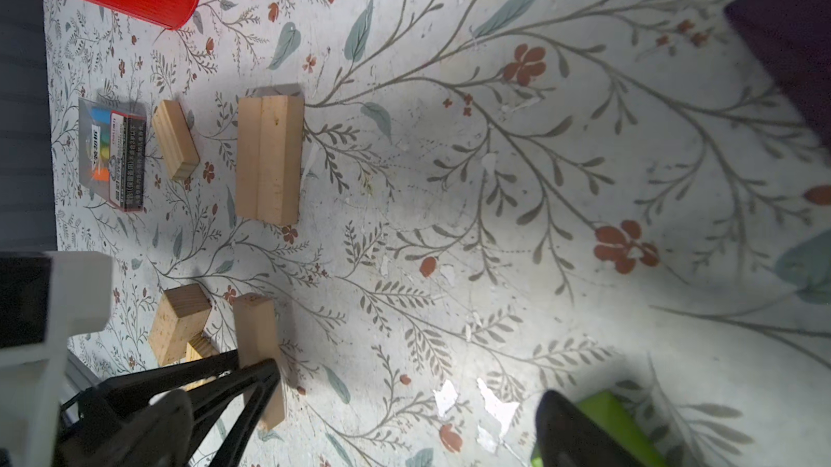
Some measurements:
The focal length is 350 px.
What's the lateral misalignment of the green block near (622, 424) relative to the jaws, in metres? Just about 0.093 metres to the right.
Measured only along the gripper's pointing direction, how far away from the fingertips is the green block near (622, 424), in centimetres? Roughly 1.6 centimetres ahead of the tips.
